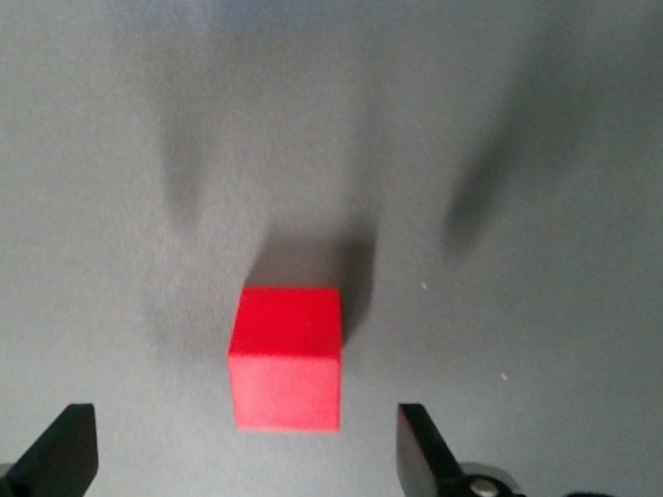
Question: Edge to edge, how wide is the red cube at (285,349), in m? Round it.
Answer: 0.04 metres

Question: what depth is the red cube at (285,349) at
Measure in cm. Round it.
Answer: 16 centimetres

